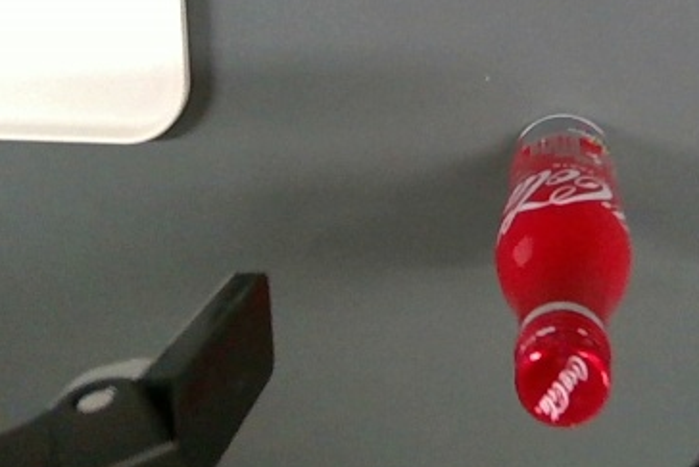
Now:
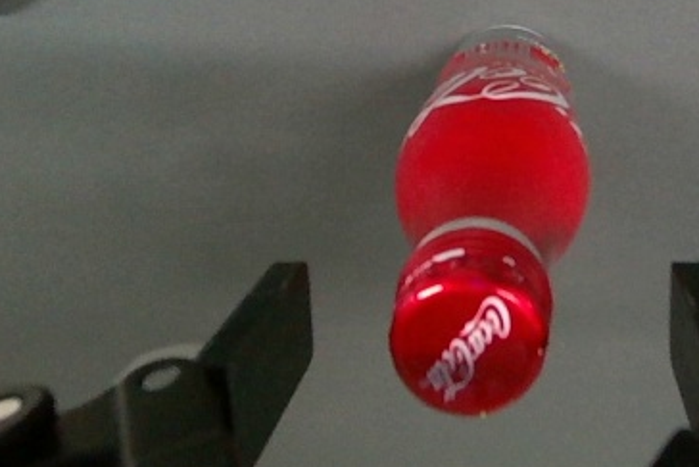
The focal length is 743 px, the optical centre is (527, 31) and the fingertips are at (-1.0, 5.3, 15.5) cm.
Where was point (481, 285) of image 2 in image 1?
[567, 350]
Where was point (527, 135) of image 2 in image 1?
[584, 231]
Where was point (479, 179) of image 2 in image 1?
[556, 272]
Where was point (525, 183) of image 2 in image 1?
[587, 270]
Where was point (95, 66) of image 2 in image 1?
[247, 172]
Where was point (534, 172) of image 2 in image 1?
[593, 260]
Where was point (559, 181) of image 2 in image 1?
[610, 263]
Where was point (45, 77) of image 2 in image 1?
[212, 182]
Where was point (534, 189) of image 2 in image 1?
[594, 273]
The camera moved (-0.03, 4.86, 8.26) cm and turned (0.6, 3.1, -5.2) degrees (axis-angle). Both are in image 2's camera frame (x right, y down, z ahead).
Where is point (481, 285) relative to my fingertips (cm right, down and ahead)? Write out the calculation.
In image 1: (567, 350)
Lens distortion: small
With the camera's turn undone = (567, 350) rotated by (-0.6, -3.1, 5.2) degrees = (497, 360)
Shift in y = 360 - 285 = 75 px
Pixels from centre = 360 - 31 = 329 px
Depth = (focal length * move down - pixels from centre * move ahead) / shift = (743 * 4.86 - 329 * 8.26) / 75 = (3610.98 - 2717.54) / 75 = 893.44 / 75 = 11.9 cm
Right of the camera = (x - centre x) * depth / focal length = (481 - 527) * 11.9 / 743 = -0.7 cm
Down from the camera = (y - centre y) * depth / focal length = (285 - 31) * 11.9 / 743 = 4.1 cm
Offset = (right, down, depth) - fingertips = (-0.7, 4.1, 11.9) - (-1.0, 5.3, 15.5) = (0.3, -1.2, -3.6) cm
Between the fingers? maybe
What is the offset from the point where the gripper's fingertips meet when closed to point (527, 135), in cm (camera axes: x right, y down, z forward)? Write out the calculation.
In image 1: (584, 231)
Lens distortion: small
With the camera's turn undone = (584, 231) rotated by (-0.6, -3.1, 5.2) degrees = (525, 241)
Shift in y = 241 - 135 = 106 px
Pixels from centre = 241 - 31 = 210 px
Depth = (focal length * move down - pixels from centre * move ahead) / shift = (743 * 4.86 - 210 * 8.26) / 106 = (3610.98 - 1734.6) / 106 = 1876.38 / 106 = 17.7 cm
Right of the camera = (x - centre x) * depth / focal length = (527 - 527) * 17.7 / 743 = 0.0 cm
Down from the camera = (y - centre y) * depth / focal length = (135 - 31) * 17.7 / 743 = 2.5 cm
Offset = (right, down, depth) - fingertips = (0.0, 2.5, 17.7) - (-1.0, 5.3, 15.5) = (1.0, -2.8, 2.2) cm
Between the fingers? no
